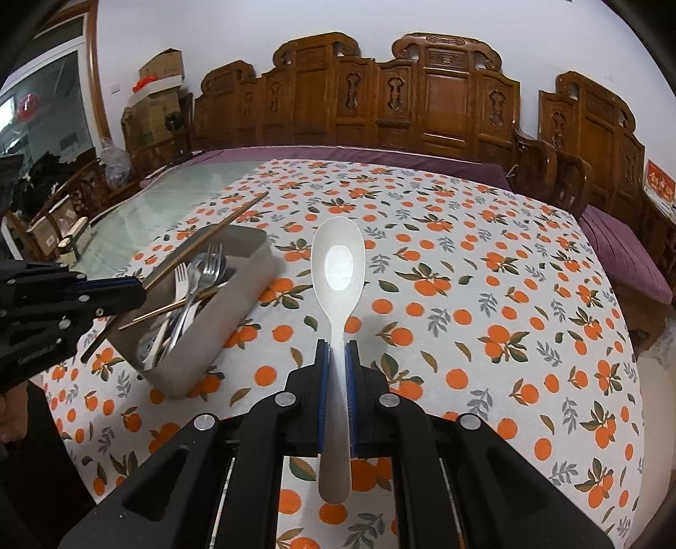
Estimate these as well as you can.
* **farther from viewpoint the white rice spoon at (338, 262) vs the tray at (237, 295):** The tray.
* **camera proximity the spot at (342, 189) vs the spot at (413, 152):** The spot at (342, 189).
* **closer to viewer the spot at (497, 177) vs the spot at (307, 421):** The spot at (307, 421).
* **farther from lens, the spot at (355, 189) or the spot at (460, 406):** The spot at (355, 189).
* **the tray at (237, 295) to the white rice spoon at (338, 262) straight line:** 14 cm.
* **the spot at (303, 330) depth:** 25 cm.
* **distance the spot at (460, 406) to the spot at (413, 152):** 117 cm.
